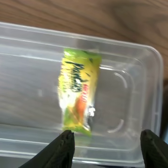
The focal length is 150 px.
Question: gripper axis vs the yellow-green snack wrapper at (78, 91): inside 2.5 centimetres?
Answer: no

